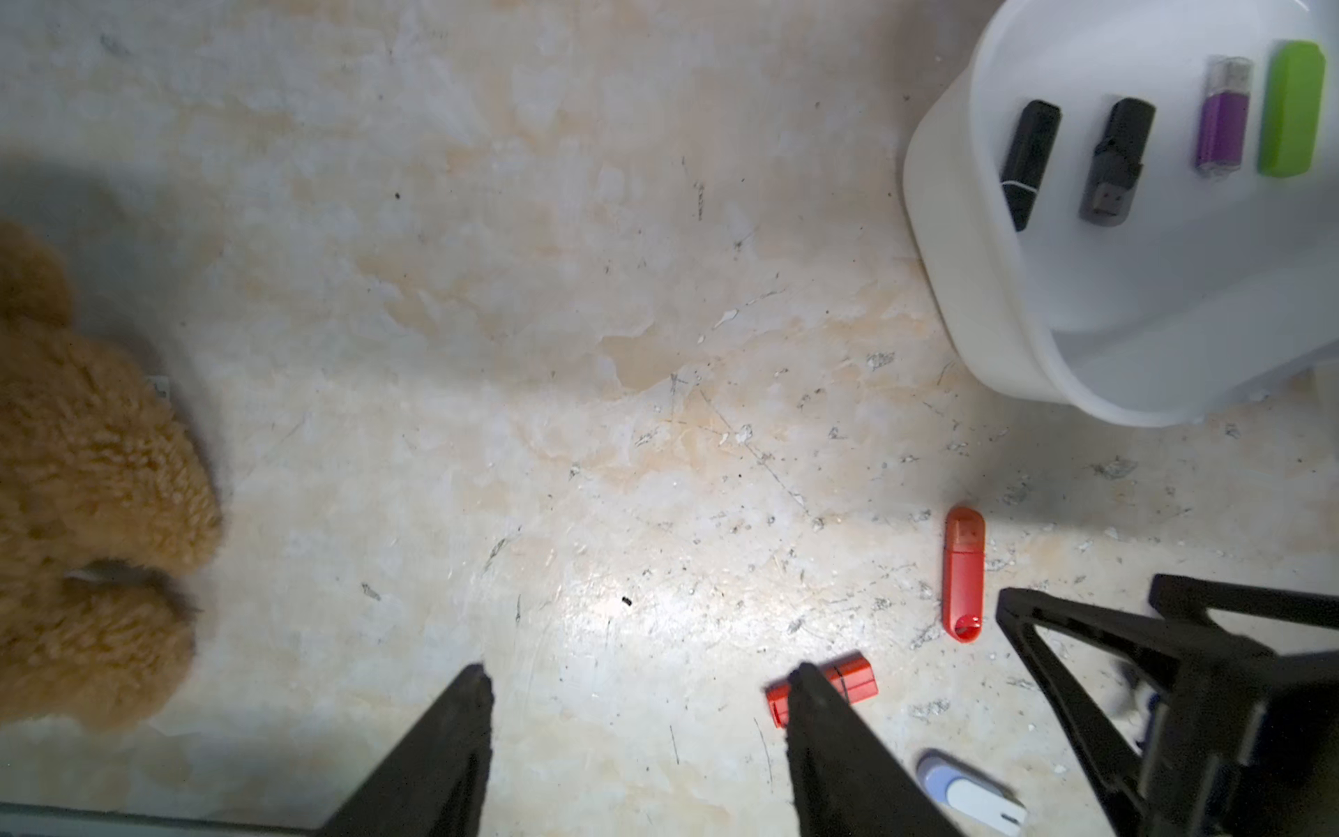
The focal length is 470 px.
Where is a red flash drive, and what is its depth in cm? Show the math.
Pixel: (964, 527)
Edges: (962, 642), (965, 508)
Size in pixels = sqrt((965 - 962)**2 + (642 - 508)**2) = 134 px
Actual size ~ 6.6 cm
Depth = focal length * actual size / size in pixels = 470 * 6.6 / 134 = 23.1 cm
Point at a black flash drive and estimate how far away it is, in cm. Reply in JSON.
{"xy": [1118, 158], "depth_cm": 22.5}
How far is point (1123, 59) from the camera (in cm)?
23.3
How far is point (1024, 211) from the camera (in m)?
0.224
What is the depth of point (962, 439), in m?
0.242
